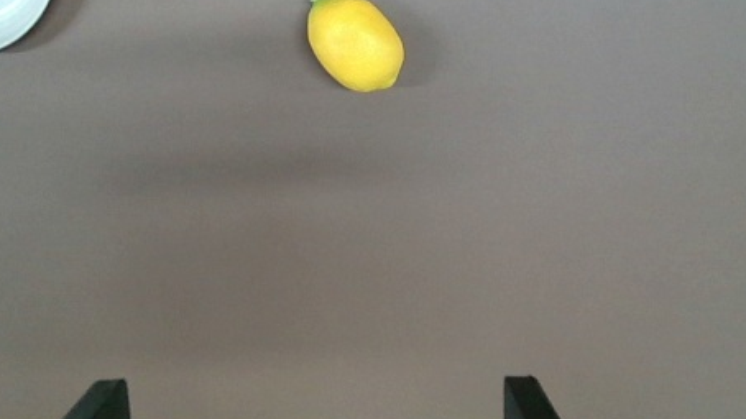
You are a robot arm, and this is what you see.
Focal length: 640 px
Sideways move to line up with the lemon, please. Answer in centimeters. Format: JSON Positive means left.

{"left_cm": -1.3}

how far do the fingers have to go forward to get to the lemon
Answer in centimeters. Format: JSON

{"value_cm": 33.3}

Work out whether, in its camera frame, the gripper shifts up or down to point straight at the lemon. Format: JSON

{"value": "up"}

